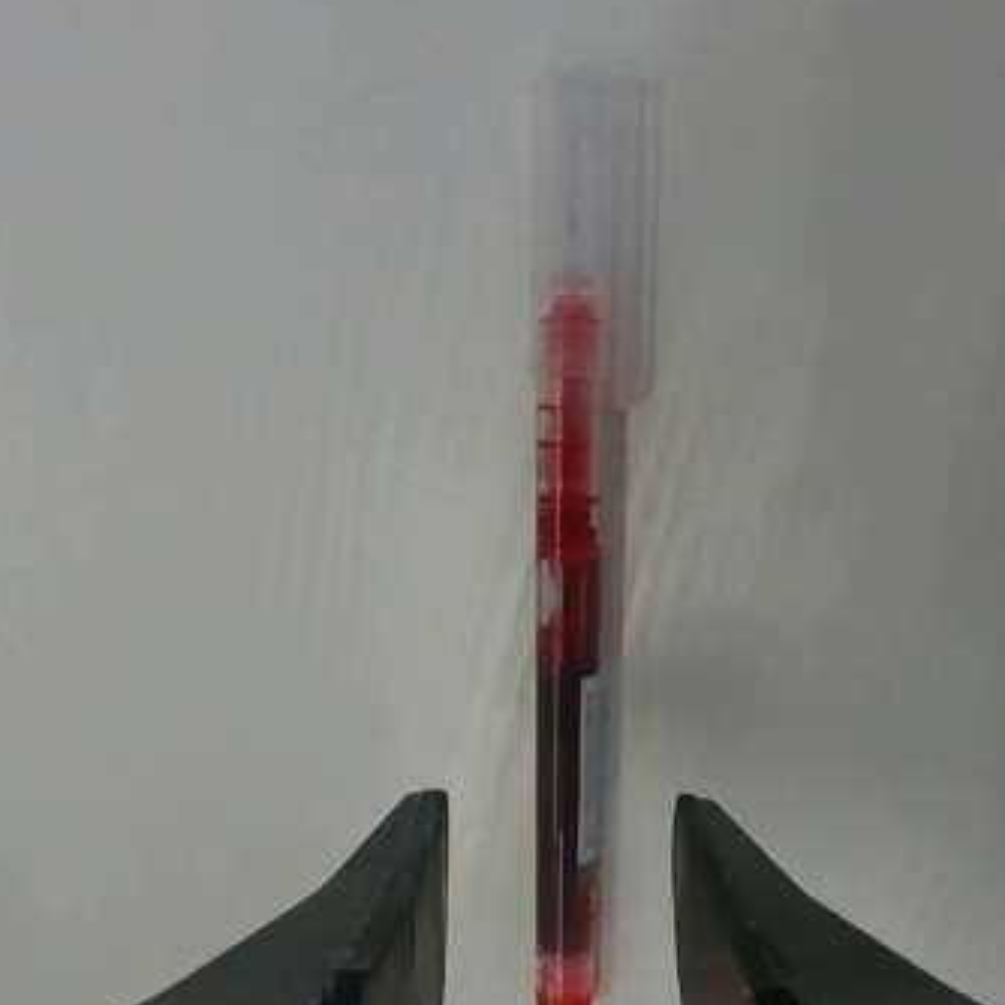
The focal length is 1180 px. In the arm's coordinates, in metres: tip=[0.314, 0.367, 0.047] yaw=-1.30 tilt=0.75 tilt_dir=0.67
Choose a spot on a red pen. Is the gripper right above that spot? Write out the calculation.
Red pen: pixel (600, 121)
Spot straight below the gripper: (643, 753)
Error right in the image: about -0.005 m
Error up in the image: about 0.091 m
Image right, in the arm's axes = (cos(yaw), sin(yaw)) = (cos(-1.30), sin(-1.30)) = (0.267, -0.964)
Image up, in the arm's axes = (-sin(yaw), cos(yaw)) = (0.964, 0.267)
Move = error right * image right + error up * image up = -0.005 * (0.267, -0.964) + 0.091 * (0.964, 0.267) = (0.086, 0.029) m
New position = tip + move = (0.314, 0.367) + (0.086, 0.029) = (0.400, 0.396) m
Length of the move = sqrt(0.086^2 + 0.029^2) = 0.091 m
Lined up (within 0.02 m)? 0.091 >= 0.02, so no
